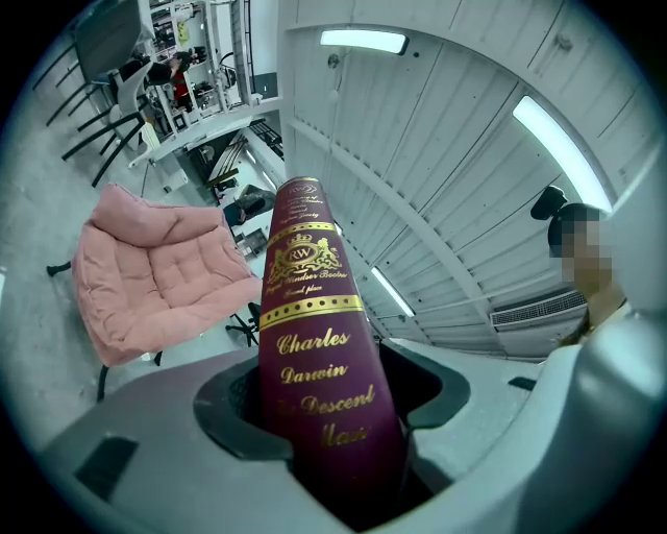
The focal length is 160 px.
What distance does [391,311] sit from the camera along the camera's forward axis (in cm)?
409.2

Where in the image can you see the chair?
[156,276]

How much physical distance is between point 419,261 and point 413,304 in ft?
3.99

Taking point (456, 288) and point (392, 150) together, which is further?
point (456, 288)

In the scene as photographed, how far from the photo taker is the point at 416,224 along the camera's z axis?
192.4 cm

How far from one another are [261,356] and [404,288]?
3.41 meters

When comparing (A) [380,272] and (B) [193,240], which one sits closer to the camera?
(B) [193,240]

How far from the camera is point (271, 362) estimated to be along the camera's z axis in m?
0.07

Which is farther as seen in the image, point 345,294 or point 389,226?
point 389,226

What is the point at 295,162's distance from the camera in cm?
378.7

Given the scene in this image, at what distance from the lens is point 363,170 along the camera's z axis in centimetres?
215.6

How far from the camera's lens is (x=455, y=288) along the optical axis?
2022 millimetres

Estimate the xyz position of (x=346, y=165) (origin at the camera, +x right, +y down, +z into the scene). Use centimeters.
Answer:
(19.0, -159.0, 227.8)

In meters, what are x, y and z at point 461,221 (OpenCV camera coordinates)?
(1.467, -0.497, 1.508)

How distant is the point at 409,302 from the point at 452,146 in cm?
295.8

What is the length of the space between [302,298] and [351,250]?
396.1cm

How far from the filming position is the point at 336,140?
2303 millimetres

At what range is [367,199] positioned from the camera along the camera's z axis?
261.4 cm
